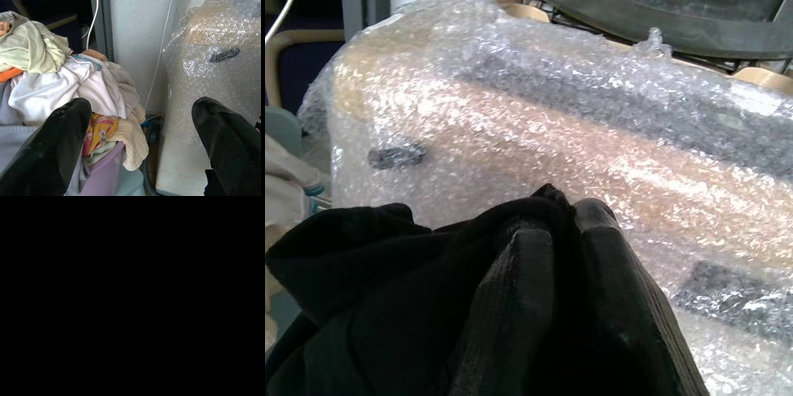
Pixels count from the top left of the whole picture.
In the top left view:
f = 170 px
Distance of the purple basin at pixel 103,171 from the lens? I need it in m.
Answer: ~0.318 m
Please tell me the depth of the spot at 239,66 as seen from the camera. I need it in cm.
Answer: ~32.5 cm
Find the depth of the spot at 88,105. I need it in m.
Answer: ~0.104 m
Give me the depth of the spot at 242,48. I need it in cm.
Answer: ~31.0 cm
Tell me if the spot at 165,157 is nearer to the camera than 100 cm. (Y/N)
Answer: Y
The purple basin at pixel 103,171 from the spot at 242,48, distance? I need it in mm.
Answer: ~348 mm
